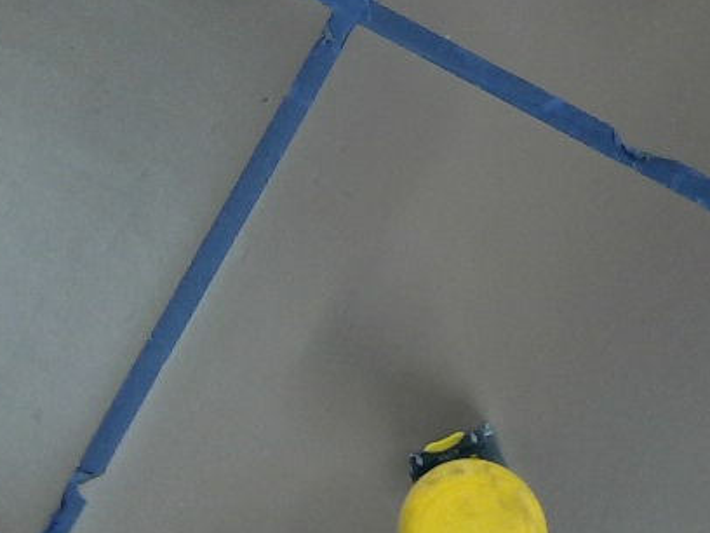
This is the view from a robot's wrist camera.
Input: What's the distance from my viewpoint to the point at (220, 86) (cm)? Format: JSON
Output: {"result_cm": 30.1}
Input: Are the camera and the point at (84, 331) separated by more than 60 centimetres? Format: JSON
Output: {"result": false}
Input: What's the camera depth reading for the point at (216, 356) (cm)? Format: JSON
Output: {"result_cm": 29.6}
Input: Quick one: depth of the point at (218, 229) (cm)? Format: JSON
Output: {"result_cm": 29.9}
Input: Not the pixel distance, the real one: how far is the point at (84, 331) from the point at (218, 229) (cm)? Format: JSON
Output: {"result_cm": 6.3}
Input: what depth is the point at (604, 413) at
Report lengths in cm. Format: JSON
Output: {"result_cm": 27.3}
